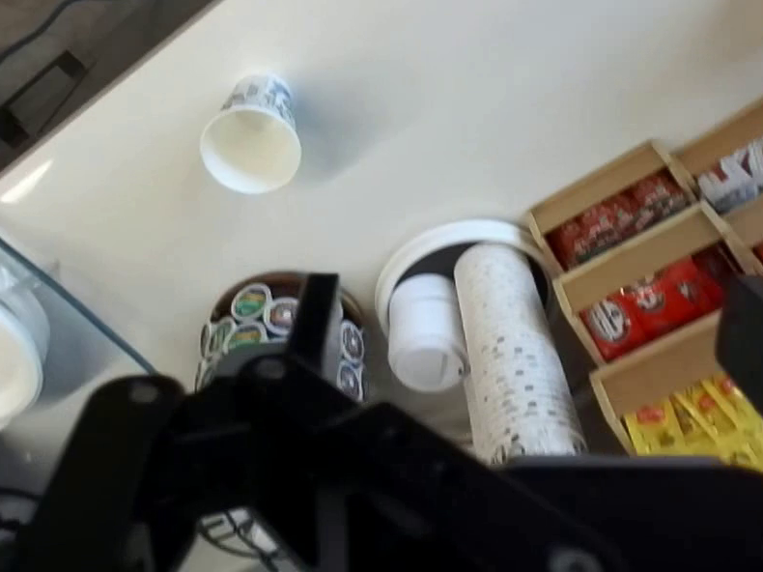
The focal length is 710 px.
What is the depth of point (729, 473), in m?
0.096
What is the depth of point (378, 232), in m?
0.824
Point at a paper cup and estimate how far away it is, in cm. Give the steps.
Location: (250, 140)
Edges: (238, 83), (258, 193)
Size in the image = sqrt((258 - 238)**2 + (193 - 83)**2) = 112 px
Real size ~ 10.7 cm
Distance = focal length * real size / size in the image = 710 * 10.7 / 112 = 67.8 cm
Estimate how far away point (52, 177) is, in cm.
75.6
